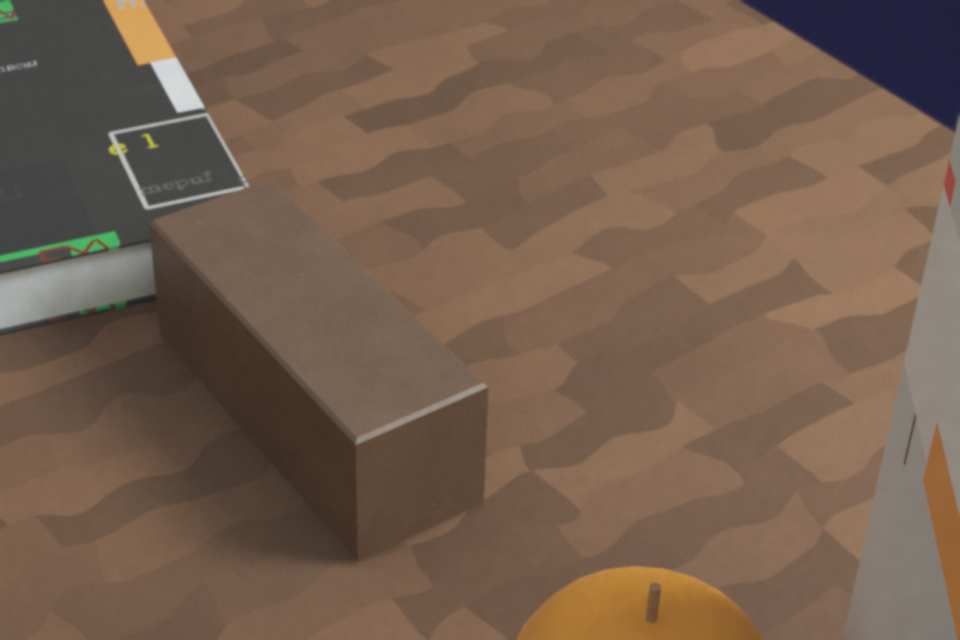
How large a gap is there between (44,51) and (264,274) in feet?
0.584

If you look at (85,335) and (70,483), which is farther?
(85,335)

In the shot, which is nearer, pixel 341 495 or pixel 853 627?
pixel 853 627

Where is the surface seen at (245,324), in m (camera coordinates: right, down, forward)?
(-0.063, 0.001, 0.502)

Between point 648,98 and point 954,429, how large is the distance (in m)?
0.354

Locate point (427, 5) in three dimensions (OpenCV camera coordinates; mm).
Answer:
(-21, -123, 728)

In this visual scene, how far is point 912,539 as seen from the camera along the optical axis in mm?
370

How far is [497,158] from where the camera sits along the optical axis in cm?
64.5

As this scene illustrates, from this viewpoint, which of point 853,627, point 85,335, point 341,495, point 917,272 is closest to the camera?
point 853,627

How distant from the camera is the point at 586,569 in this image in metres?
0.494

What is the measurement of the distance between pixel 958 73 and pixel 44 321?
6.746ft

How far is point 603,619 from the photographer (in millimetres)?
404

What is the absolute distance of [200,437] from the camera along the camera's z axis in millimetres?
530

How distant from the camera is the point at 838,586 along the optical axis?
49.2 centimetres

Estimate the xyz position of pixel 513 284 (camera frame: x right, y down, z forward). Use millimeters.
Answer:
(11, -11, 590)

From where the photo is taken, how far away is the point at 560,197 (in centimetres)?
62.8

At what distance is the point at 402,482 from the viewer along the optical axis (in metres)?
0.485

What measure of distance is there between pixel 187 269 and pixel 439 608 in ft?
0.399

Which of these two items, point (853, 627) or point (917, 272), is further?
point (917, 272)

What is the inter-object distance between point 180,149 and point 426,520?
0.171 meters

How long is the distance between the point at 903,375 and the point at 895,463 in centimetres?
1.9

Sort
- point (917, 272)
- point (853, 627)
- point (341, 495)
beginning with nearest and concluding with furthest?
point (853, 627), point (341, 495), point (917, 272)

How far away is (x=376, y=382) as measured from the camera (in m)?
0.483
